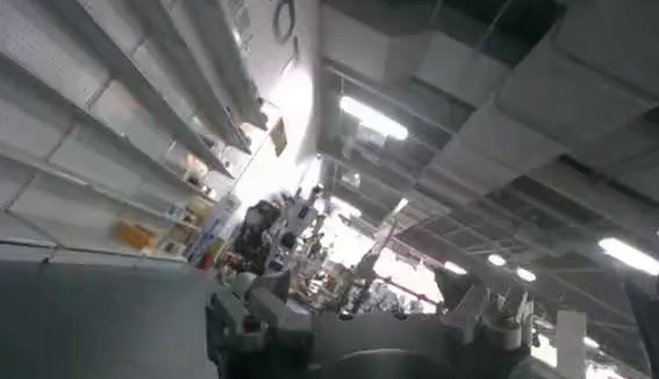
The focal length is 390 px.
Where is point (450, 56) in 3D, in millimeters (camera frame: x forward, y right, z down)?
(4822, 1541, -1693)

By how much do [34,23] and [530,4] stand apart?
4102mm

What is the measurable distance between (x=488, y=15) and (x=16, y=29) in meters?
4.290

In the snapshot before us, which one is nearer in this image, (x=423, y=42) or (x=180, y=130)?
(x=180, y=130)

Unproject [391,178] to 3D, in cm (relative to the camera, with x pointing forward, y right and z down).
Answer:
(909.1, 146.4, -25.9)

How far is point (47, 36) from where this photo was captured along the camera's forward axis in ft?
5.540

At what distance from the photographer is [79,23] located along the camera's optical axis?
67.89 inches

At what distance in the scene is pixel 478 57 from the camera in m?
4.526

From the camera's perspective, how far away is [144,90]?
223.3 centimetres

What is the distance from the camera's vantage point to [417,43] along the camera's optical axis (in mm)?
4845

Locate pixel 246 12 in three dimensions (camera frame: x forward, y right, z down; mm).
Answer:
(3282, -697, -1498)

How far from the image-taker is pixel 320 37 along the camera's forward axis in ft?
18.319

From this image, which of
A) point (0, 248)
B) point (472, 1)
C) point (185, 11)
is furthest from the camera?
point (472, 1)

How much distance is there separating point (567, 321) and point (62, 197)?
2.745 m

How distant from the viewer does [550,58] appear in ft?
10.145

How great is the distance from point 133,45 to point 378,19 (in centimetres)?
334.8

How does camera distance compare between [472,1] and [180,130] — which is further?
[472,1]

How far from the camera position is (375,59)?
5.257m

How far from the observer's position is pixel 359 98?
22.937 feet

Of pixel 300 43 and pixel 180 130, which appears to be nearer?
pixel 180 130

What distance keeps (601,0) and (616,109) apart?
110.2 cm

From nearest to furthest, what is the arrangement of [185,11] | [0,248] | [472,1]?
1. [0,248]
2. [185,11]
3. [472,1]

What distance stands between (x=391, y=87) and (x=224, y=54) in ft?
11.981
